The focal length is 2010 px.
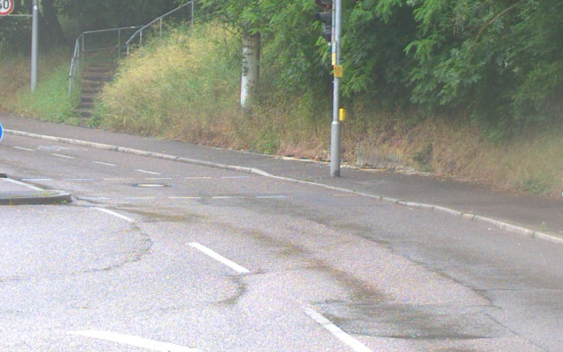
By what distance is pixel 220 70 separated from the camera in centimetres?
4543

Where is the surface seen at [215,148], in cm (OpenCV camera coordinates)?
(-131, -55, 4002)

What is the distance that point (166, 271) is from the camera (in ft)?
61.2

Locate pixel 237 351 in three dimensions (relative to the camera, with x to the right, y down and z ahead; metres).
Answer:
(-0.29, 1.13, 13.11)

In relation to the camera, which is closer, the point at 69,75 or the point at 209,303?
the point at 209,303

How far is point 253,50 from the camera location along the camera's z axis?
42.0m

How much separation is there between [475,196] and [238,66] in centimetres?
1600

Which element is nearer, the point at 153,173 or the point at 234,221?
the point at 234,221

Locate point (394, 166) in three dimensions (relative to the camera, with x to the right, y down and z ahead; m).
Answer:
(2.00, -0.17, 35.57)

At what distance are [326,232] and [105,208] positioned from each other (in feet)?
14.1

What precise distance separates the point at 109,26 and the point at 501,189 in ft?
90.7

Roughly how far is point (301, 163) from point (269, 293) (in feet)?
63.7

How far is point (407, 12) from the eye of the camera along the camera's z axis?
3387 cm

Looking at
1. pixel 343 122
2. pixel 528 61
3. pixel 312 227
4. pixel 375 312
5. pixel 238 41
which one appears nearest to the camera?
pixel 375 312

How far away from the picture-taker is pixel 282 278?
1794 centimetres

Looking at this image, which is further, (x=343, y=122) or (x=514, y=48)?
(x=343, y=122)

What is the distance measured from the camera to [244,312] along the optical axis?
607 inches

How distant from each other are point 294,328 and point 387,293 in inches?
94.5

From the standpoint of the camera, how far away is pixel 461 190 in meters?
30.5

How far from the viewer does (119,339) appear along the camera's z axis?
13.7 metres

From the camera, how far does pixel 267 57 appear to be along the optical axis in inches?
1662

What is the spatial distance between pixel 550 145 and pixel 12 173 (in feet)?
29.1

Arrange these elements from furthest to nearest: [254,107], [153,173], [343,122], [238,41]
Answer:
[238,41], [254,107], [343,122], [153,173]
